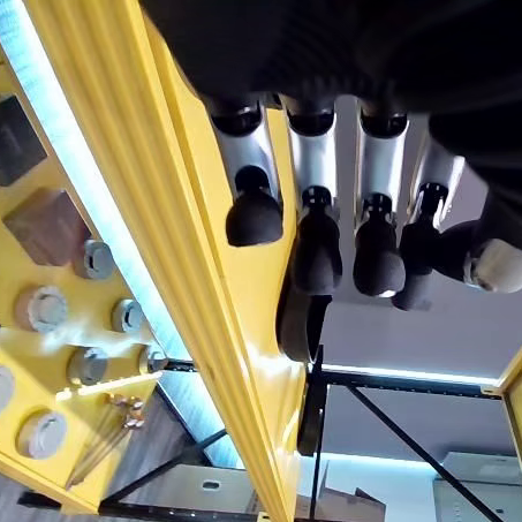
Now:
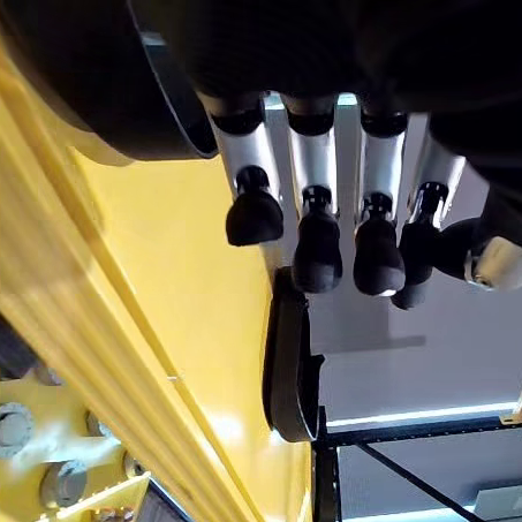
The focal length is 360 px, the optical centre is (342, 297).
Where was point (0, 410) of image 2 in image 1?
[42, 291]
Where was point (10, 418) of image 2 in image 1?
[49, 300]
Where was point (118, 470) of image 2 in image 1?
[133, 365]
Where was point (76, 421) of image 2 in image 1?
[102, 315]
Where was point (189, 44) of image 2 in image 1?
on the gripper
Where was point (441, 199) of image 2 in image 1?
on the gripper
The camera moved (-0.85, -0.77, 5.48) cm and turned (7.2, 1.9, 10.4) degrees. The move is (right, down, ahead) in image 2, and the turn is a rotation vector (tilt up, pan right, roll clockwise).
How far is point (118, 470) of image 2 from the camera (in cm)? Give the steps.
Match in image 1: (133, 365)
Lens distortion: small
Without the rotation = (133, 365) rotated by (-7.2, -1.9, -10.4) degrees = (129, 456)
Parallax in y = 456 - 470 = -14 px
Pixels from centre = 456 - 297 = 159 px
Depth = (focal length * move down - pixels from centre * move ahead) / parallax = (360 * (-0.77) - 159 * 5.48) / (-14) = (-277.2 - 871.32) / (-14) = -1148.52 / (-14) = 82.0 cm
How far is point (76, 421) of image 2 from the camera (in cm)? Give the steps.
Match in image 1: (102, 315)
Lens distortion: small
Without the rotation = (102, 315) rotated by (-7.2, -1.9, -10.4) degrees = (91, 408)
Parallax in x = 91 - 76 = 15 px
Pixels from centre = 91 - 342 = -251 px
Depth = (focal length * move right - pixels from centre * move ahead) / parallax = (360 * (-0.85) - (-251) * 5.48) / 15 = (-306 - (-1375.48)) / 15 = 1069.48 / 15 = 71.3 cm
